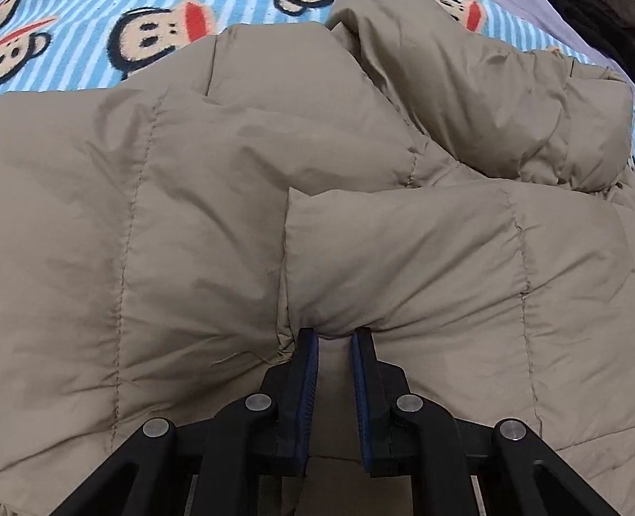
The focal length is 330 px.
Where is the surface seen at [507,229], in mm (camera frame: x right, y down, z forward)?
(70, -10, 109)

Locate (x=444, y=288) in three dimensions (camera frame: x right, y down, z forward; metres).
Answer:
(0.041, 0.010, 0.103)

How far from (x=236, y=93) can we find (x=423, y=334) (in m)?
0.112

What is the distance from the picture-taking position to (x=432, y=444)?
57 millimetres

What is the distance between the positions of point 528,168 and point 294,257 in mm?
135

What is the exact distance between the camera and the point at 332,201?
0.335 ft

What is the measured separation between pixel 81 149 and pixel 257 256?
66 millimetres

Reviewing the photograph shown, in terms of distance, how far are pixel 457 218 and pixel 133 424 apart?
0.119m

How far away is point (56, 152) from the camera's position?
0.077 metres

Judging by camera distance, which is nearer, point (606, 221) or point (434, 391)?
point (434, 391)

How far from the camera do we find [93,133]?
8.3 centimetres

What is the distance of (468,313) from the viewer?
104 millimetres

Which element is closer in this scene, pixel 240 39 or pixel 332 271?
pixel 332 271

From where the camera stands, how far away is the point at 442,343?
4.07 inches

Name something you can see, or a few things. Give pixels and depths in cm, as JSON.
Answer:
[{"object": "tan puffer jacket", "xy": [203, 219], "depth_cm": 9.0}]

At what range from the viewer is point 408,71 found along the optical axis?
13.2cm

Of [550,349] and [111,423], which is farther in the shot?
[550,349]

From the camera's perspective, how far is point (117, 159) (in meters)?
0.086
